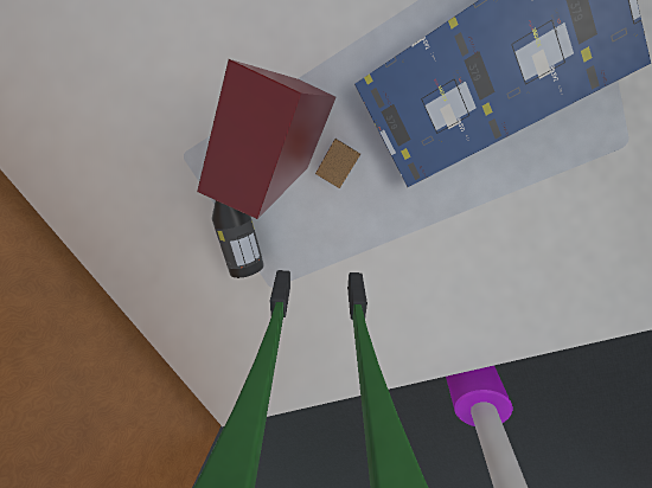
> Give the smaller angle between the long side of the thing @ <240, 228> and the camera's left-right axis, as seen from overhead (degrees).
81
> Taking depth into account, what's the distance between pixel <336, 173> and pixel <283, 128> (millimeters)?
201
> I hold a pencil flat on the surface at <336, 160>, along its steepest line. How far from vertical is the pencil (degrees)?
90
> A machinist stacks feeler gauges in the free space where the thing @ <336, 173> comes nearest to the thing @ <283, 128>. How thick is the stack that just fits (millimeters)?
12
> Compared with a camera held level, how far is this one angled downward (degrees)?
63
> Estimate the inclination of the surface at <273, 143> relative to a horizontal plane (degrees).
0
